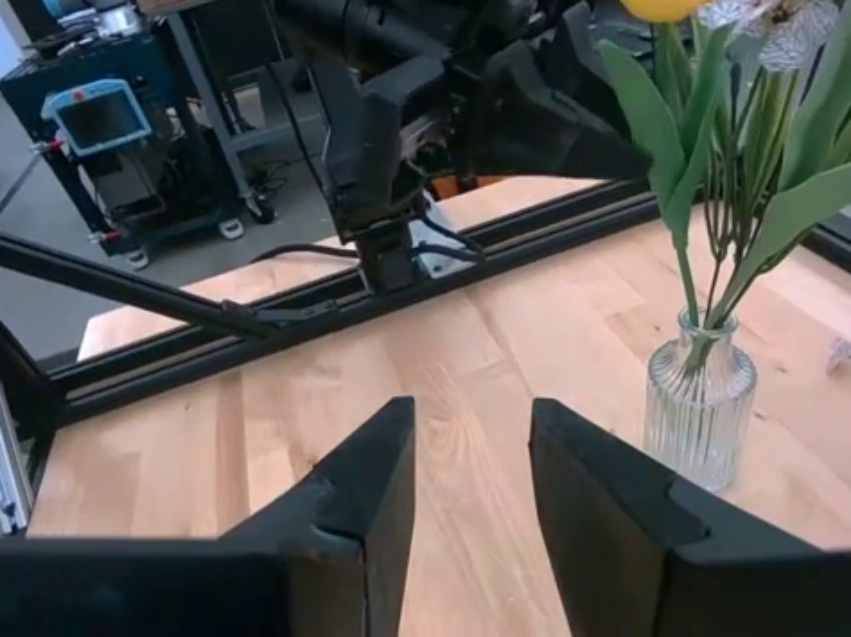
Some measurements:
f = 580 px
Up or down, in the image from the gripper's camera, to point the fingers at the green leaf at <640, 97>?
Up
How far away along the pointing direction is the green leaf at <640, 97> from the gripper fingertips?
Around 14.9cm
What is the lateral distance, with direction, from the gripper tips to the green leaf at <640, 97>?
7.6cm to the right
